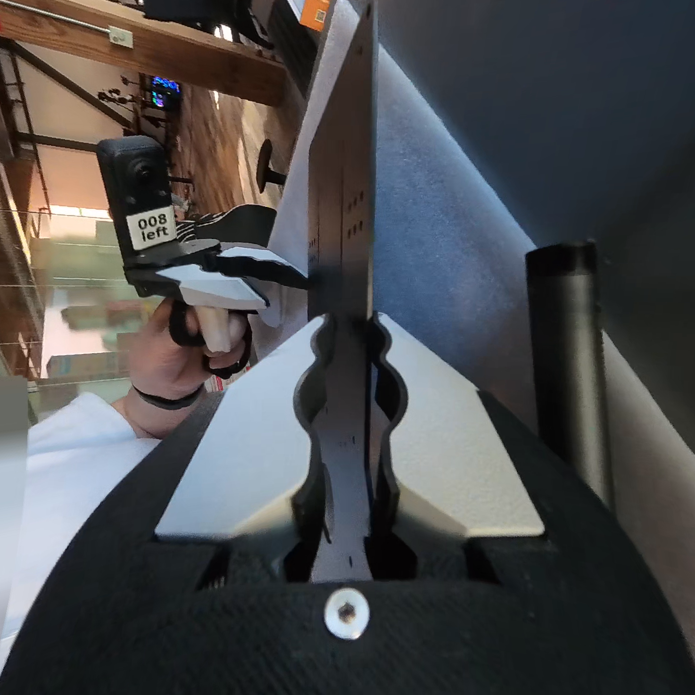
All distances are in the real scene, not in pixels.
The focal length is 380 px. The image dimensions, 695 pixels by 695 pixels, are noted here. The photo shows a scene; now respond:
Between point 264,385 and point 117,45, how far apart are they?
3395 millimetres

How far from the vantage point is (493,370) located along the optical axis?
5.23 inches

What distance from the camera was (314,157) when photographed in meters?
0.21

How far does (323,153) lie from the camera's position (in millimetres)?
192

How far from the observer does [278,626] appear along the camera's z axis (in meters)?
0.05

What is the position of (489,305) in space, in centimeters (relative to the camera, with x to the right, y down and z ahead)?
(5.0, -1.5, 13.3)

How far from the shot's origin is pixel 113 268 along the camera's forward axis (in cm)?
321.6

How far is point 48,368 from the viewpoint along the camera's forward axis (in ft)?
8.10

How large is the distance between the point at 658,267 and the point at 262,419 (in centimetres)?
10.2

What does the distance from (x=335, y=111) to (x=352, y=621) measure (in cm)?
18.5

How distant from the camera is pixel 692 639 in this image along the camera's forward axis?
0.09 metres

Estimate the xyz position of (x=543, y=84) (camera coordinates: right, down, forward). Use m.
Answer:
(0.059, -0.079, 0.114)

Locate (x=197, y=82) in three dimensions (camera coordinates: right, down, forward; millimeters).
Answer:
(-1084, -1921, 2787)

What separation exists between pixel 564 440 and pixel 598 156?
0.251 ft

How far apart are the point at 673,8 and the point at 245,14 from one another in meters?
2.56

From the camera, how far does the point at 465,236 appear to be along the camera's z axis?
139 millimetres

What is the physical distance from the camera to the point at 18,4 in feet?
7.23
